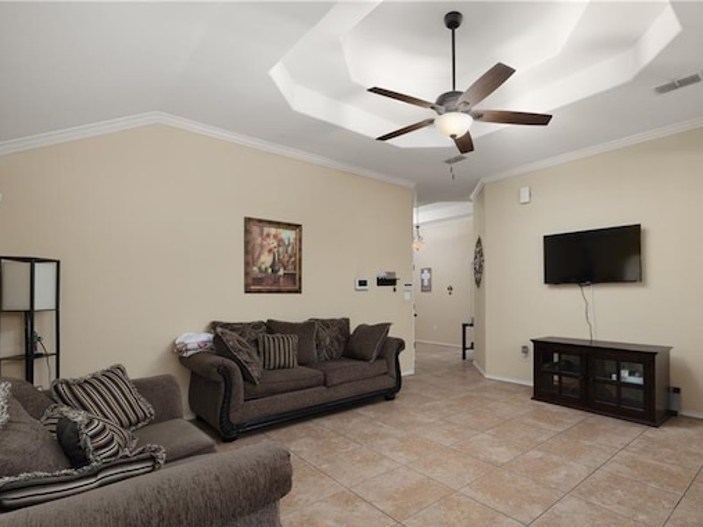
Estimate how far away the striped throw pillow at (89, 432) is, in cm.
148.4
